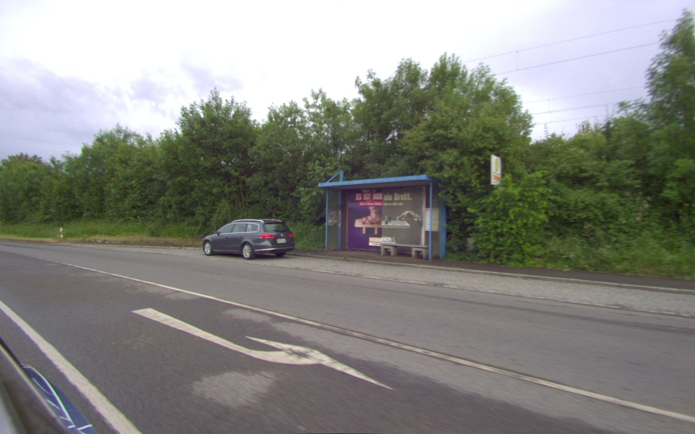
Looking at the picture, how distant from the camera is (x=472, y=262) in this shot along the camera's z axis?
469 inches

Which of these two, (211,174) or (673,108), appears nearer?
(673,108)

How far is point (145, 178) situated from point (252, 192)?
1054 cm

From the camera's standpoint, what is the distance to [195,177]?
22.4 meters

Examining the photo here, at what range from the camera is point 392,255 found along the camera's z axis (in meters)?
14.3

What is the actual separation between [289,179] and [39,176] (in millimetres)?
31229

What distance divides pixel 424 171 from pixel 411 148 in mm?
1825

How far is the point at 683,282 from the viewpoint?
8.06 metres

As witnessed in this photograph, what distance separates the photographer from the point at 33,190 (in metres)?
35.4

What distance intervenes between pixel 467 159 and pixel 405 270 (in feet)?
13.5

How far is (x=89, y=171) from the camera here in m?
31.7

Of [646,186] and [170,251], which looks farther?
[170,251]

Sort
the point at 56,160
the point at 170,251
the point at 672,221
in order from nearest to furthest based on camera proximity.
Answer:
1. the point at 672,221
2. the point at 170,251
3. the point at 56,160

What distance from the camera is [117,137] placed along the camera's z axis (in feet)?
111

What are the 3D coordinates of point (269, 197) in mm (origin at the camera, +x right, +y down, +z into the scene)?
(-4310, -1048, 21480)

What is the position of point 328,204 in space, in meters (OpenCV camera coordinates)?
(-0.58, -0.47, 15.59)

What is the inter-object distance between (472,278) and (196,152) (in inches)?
754

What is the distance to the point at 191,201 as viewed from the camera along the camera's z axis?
74.3ft

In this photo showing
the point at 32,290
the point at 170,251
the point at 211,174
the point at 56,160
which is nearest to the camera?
the point at 32,290

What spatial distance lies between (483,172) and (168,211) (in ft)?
72.2

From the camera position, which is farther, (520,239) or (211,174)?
(211,174)

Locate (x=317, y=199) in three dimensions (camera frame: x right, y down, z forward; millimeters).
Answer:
(-1110, -727, 16558)

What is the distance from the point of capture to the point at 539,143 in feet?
43.0
